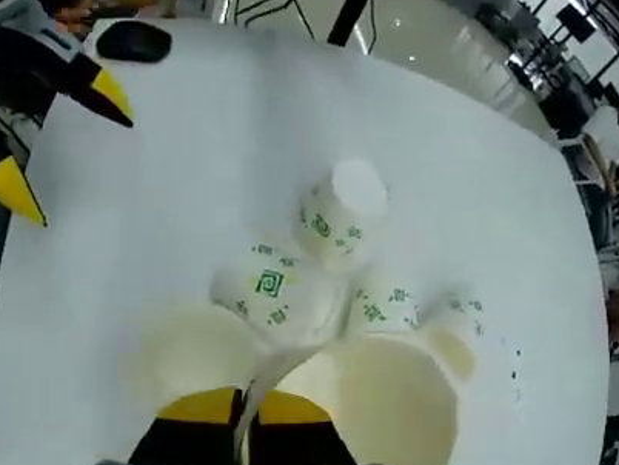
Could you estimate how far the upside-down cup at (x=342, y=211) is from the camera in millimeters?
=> 243 mm
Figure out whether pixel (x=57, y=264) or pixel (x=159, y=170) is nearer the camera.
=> pixel (x=57, y=264)
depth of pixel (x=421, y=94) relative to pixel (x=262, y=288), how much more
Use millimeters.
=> 284 mm
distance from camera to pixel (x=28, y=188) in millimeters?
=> 132 mm
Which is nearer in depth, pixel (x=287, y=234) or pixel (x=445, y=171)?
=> pixel (x=287, y=234)
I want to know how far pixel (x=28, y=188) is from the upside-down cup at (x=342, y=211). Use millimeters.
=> 214 mm
